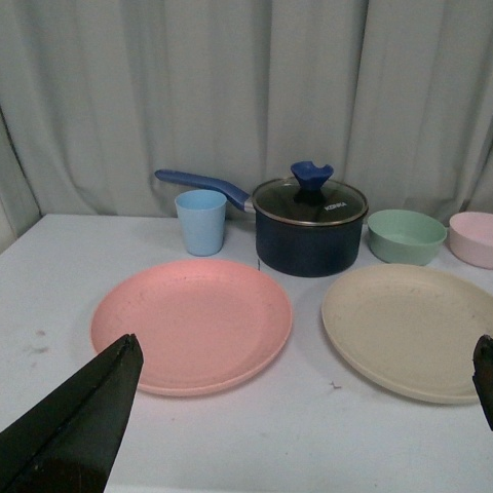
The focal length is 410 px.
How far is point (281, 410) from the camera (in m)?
0.39
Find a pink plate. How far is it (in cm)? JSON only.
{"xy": [211, 320], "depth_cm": 49.7}
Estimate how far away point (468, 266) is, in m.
0.62
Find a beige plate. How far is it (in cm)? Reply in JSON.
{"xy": [407, 324], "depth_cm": 49.1}
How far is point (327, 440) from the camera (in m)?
0.36
